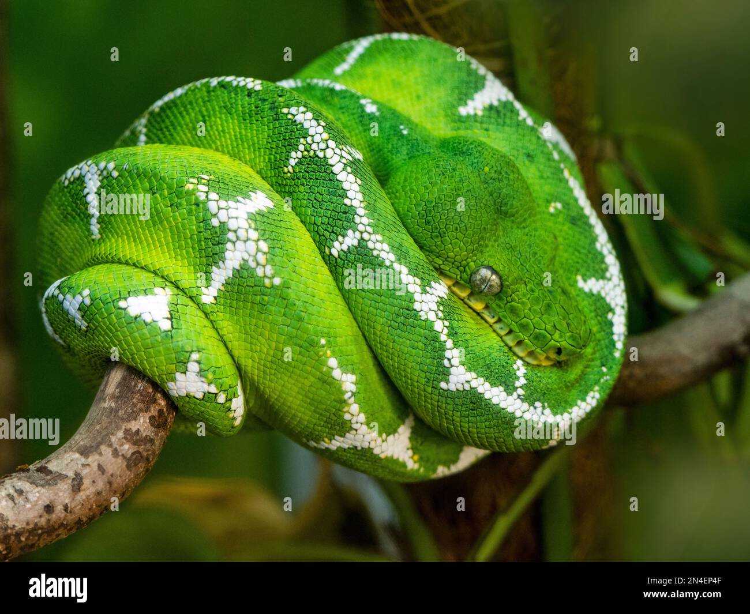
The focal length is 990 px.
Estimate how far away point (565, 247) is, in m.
0.443
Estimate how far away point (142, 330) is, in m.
0.362
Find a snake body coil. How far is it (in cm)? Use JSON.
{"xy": [345, 259], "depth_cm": 38.4}
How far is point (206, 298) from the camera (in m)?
0.372
